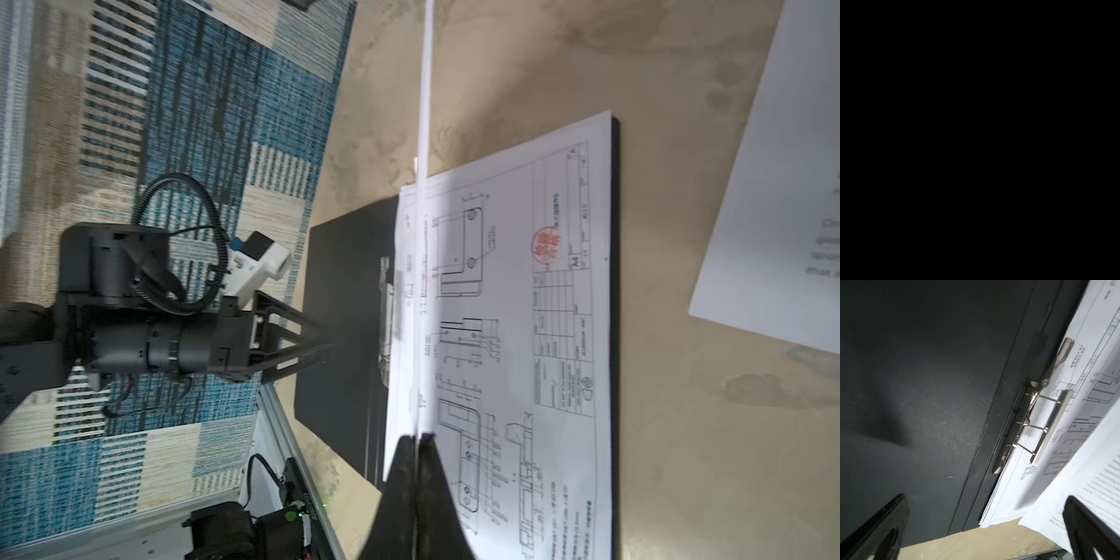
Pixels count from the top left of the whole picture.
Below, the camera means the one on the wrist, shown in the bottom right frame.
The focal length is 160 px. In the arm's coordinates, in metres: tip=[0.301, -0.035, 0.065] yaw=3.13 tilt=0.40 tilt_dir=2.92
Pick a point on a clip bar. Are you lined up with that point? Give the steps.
Clip bar: at (1047, 425)
Going straight down, the gripper lands at: (966, 448)
Error right in the picture: about 0.067 m
Error up in the picture: about 0.017 m
Picture right, in the arm's axes = (cos(yaw), sin(yaw)) = (cos(3.13), sin(3.13)) = (-1.000, 0.012)
Picture up, in the arm's axes = (-sin(yaw), cos(yaw)) = (-0.012, -1.000)
Move = error right * picture right + error up * picture up = 0.067 * (-1.000, 0.012) + 0.017 * (-0.012, -1.000) = (-0.067, -0.016) m
Target = tip + move = (0.301, -0.035) + (-0.067, -0.016) = (0.234, -0.051) m
Length of the move = sqrt((-0.067)^2 + (-0.016)^2) = 0.069 m
Lined up (within 0.02 m)? 0.069 >= 0.02, so no
